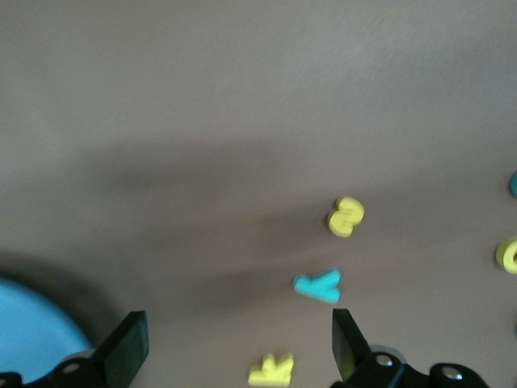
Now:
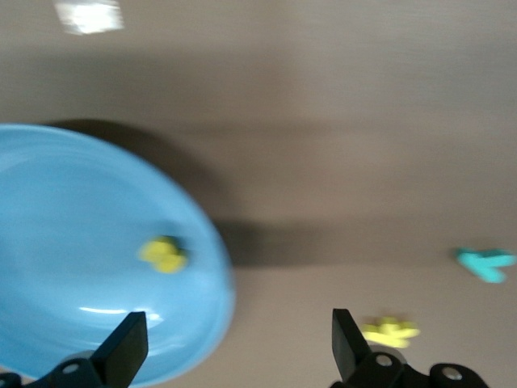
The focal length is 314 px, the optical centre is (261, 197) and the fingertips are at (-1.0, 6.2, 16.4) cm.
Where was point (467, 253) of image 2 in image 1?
[300, 281]
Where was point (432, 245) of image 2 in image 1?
[267, 282]
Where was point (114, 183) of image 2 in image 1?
out of view
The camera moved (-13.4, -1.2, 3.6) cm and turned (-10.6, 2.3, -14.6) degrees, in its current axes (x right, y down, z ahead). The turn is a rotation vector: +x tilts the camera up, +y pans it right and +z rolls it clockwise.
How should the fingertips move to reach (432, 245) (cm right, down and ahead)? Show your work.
In image 1: (267, 282)
Lens distortion: small
Corrected for the turn = (267, 282) rotated by (10.6, -2.3, 14.6) degrees = (241, 220)
Disparity in x = 241 − 432 = -191 px
Pixels from centre = 241 − 261 = -20 px
Depth = (focal length × move right − pixels from centre × move ahead) ÷ disparity = (314 × (-13.4) − (-20) × 3.6) ÷ (-191) = (-4207.6 − (-72)) ÷ (-191) = -4135.6 ÷ (-191) = 21.7 cm
Right of the camera ≈ 12.0 cm
Down from the camera ≈ 3.3 cm
Offset = (right, down, depth) − fingertips = (12.0, 3.3, 21.7) − (-1.0, 6.2, 16.4) = (13.0, -2.9, 5.3) cm
Between the fingers? no
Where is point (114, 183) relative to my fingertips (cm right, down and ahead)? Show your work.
In image 1: out of view, so can't triangulate
Depth by eye ≈ 18.3 cm
Right of the camera = (x − centre x) × depth ÷ focal length = (114 − 261) × 18.3 ÷ 314 = -8.6 cm
Down from the camera = (y − centre y) × depth ÷ focal length = (183 − 197) × 18.3 ÷ 314 = -0.8 cm
Offset = (right, down, depth) − fingertips = (-8.6, -0.8, 18.3) − (-1.0, 6.2, 16.4) = (-7.6, -7.0, 1.9) cm
Between the fingers? no
